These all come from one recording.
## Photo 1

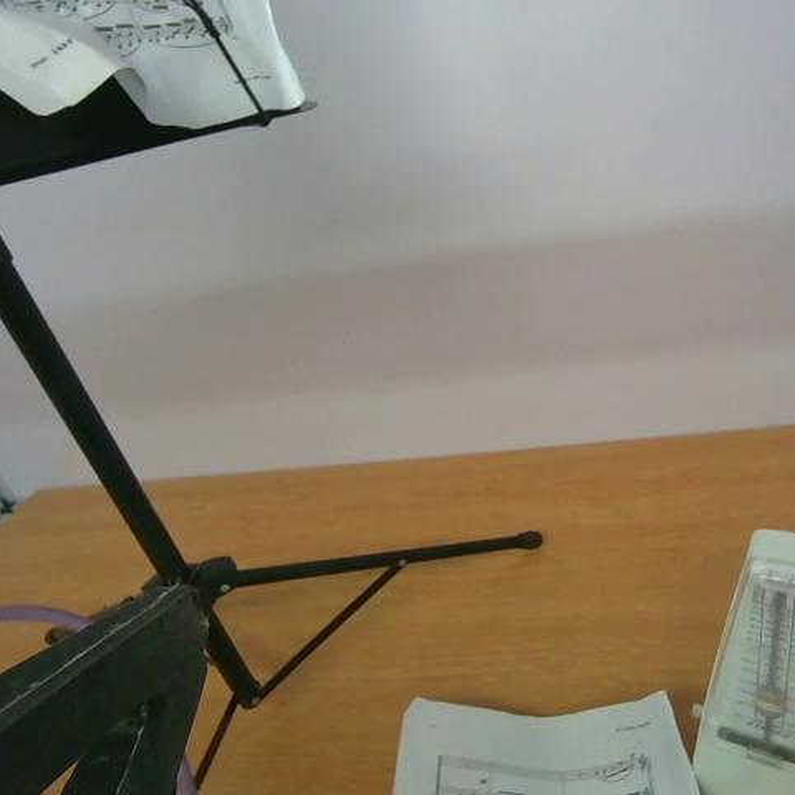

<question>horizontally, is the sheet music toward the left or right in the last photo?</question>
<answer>right</answer>
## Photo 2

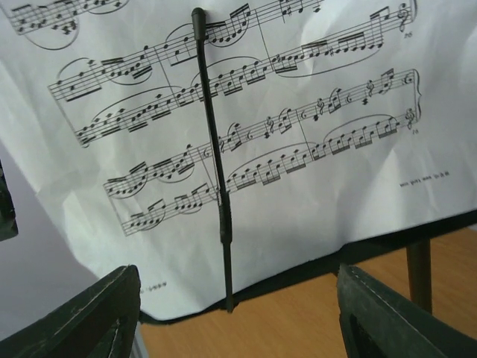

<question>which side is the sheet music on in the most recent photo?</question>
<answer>right</answer>
